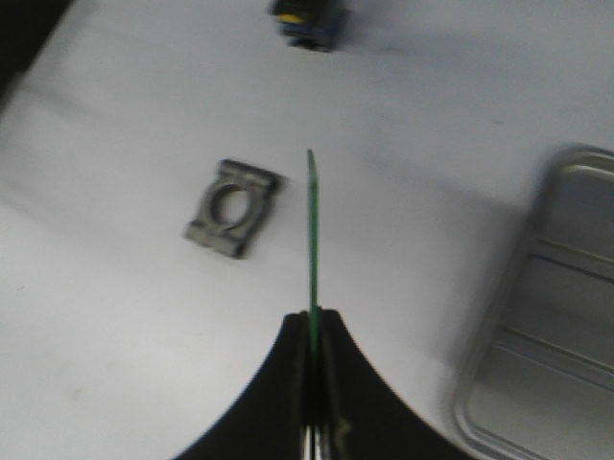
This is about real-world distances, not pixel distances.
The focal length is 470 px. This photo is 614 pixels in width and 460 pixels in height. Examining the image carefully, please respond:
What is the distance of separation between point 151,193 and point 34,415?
0.497 ft

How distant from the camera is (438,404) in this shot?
0.221 meters

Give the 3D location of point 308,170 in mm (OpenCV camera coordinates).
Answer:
(3, -29, 277)

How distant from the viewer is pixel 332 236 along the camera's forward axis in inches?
10.30

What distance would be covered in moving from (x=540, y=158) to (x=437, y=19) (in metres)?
0.105

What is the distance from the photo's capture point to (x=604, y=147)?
9.11 inches

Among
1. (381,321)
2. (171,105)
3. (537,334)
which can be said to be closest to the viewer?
(537,334)

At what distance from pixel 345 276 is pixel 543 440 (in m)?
0.113

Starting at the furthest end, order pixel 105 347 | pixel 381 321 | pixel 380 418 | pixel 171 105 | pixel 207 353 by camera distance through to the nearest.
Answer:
pixel 171 105 → pixel 105 347 → pixel 207 353 → pixel 381 321 → pixel 380 418

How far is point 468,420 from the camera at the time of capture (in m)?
0.213

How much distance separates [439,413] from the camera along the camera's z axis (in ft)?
0.723

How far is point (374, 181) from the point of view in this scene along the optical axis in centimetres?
26.3

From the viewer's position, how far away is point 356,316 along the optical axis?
0.803ft

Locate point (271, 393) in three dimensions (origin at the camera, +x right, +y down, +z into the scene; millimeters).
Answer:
(-5, 29, 79)

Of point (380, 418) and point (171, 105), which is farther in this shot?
point (171, 105)

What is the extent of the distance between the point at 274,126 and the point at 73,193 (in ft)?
0.498

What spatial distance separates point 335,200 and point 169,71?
163 mm

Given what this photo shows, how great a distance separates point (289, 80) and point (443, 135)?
105 mm

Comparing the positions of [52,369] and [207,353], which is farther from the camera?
[52,369]

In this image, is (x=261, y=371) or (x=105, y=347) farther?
(x=105, y=347)

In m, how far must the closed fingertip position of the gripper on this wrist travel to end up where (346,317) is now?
0.133

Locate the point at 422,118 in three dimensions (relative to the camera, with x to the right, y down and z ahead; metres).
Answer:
(0.066, -0.056, 0.265)

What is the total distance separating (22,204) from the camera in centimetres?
34.3

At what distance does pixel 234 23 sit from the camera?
13.02 inches

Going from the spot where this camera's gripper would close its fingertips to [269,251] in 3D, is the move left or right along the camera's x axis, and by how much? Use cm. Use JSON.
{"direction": "left", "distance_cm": 2.3}

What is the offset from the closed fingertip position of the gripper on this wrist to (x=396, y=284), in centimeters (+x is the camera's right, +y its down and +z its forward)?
(4.5, 0.2, 12.7)

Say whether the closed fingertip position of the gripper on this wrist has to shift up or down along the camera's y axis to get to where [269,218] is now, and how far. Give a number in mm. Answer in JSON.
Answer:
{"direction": "up", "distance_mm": 33}
